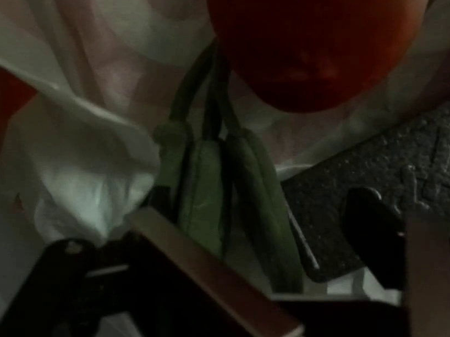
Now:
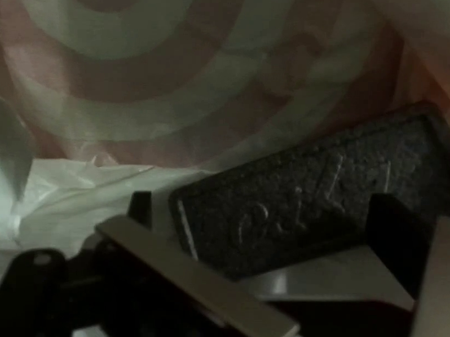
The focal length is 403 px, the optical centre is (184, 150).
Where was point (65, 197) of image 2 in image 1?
hidden
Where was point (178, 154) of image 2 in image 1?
[269, 150]
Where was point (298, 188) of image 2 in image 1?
[411, 166]
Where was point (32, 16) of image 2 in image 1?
[117, 35]
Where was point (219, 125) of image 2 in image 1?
[309, 115]
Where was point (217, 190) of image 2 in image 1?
[320, 180]
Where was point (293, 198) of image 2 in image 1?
[407, 177]
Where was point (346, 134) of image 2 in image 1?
out of view
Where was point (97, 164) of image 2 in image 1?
hidden
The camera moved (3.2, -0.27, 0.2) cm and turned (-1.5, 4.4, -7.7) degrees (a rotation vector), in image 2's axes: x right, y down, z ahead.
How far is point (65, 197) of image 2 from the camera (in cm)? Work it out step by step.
In image 1: hidden, so can't triangulate
Depth by eye ≈ 20.2 cm
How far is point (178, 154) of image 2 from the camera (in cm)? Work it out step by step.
In image 1: (269, 150)
Lens distortion: small
Corrected for the turn = (269, 150) rotated by (1.5, -4.4, 7.7) degrees = (237, 149)
Disparity in x = 237 - 178 = 59 px
Pixels from centre = 237 - 184 = 53 px
Depth = (focal length · move right - pixels from centre · move ahead) / disparity = (403 · 3.2 - 53 · 0.2) / 59 = (1289.6 - 10.6) / 59 = 1279 / 59 = 21.7 cm
